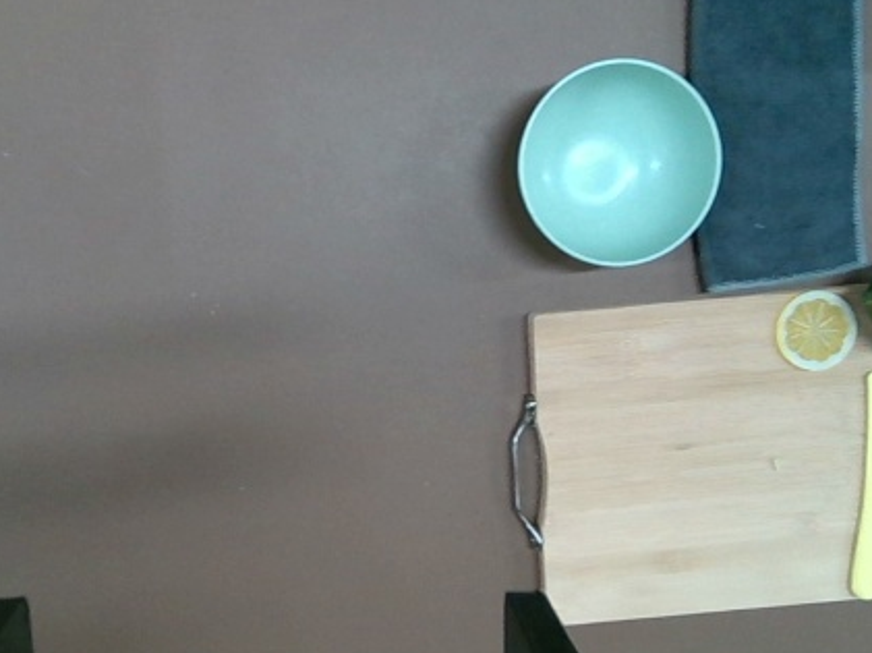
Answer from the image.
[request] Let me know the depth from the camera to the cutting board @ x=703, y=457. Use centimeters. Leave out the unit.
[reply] 58.4
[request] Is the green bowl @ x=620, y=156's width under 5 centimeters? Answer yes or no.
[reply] No.
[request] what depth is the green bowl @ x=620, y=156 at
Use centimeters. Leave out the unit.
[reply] 55.6
